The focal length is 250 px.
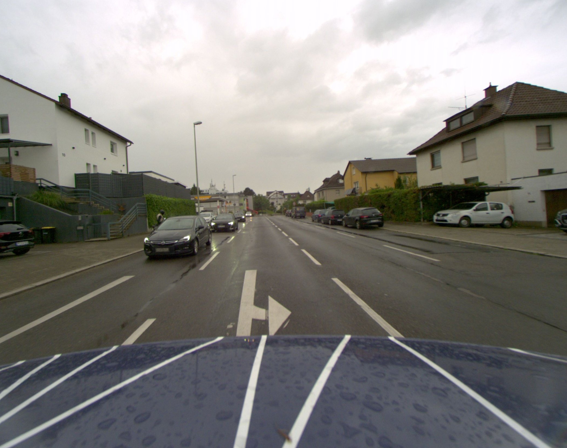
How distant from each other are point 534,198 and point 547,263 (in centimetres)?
1193

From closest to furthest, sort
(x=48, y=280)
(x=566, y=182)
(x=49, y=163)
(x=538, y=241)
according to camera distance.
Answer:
(x=48, y=280), (x=538, y=241), (x=566, y=182), (x=49, y=163)

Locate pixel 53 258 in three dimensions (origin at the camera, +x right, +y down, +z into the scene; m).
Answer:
(-9.00, 1.34, 9.01)

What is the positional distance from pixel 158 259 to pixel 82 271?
211cm

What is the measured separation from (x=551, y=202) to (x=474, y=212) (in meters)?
4.86

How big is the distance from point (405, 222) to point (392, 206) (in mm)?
1885

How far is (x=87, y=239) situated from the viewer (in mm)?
13569

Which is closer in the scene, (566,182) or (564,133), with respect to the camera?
(566,182)

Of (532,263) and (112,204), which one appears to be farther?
(112,204)

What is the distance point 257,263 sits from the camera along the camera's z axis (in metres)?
7.81

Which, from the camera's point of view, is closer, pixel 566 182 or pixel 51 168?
pixel 566 182

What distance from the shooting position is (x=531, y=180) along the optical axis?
52.5ft

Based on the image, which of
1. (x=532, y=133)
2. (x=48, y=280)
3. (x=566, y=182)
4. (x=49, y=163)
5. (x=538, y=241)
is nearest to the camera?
(x=48, y=280)

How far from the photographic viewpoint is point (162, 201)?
20548mm

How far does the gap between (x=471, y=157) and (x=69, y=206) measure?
93.9ft

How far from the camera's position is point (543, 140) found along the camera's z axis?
17.2 metres

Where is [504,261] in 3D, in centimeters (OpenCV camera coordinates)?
(614, 102, 754)

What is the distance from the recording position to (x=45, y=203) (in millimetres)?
13631

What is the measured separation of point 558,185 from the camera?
14656 millimetres

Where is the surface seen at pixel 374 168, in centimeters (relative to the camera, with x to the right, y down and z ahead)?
(1449, -914, 4108)

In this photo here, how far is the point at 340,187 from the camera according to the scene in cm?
5989

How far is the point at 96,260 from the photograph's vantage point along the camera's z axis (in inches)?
334

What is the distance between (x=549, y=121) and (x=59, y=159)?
3268 cm
